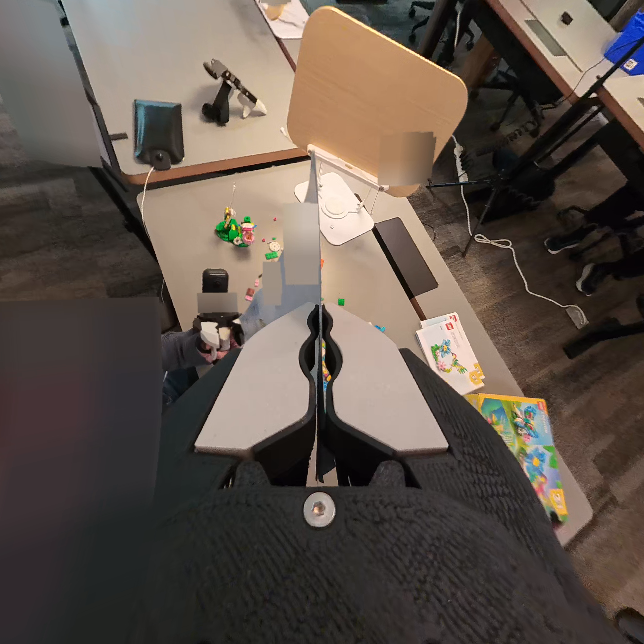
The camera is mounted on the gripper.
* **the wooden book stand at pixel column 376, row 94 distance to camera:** 0.535 m.
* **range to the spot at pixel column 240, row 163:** 0.751 m.
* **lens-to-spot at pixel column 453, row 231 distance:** 1.846 m.
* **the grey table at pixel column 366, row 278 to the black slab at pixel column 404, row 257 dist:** 0.150 m.
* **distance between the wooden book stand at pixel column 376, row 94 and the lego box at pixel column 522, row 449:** 0.837 m.
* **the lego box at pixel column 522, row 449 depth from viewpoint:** 0.630 m.
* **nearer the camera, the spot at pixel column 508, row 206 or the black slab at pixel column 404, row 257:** The black slab at pixel column 404, row 257.
